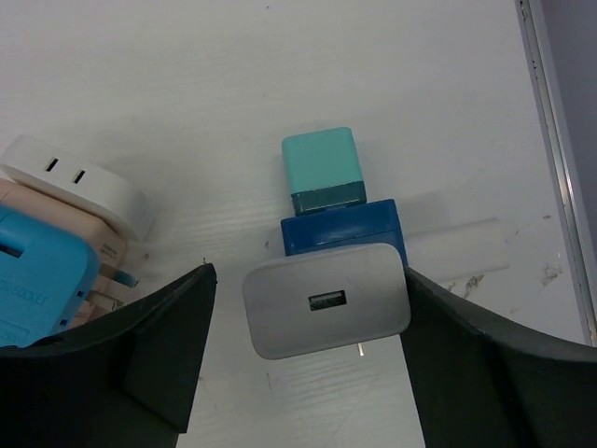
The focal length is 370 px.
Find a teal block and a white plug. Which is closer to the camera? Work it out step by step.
Teal block: pixel (322, 161), depth ≈ 20.0 cm
White plug: pixel (326, 301), depth ≈ 12.1 cm
Compare the depths: 12.1 < 20.0
Answer: white plug
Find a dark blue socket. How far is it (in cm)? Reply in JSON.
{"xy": [344, 227], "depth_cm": 18.8}
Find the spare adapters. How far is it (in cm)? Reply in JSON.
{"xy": [47, 262], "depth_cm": 14.5}
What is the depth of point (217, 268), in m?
0.229
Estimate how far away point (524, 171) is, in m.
0.262
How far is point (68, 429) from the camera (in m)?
0.063
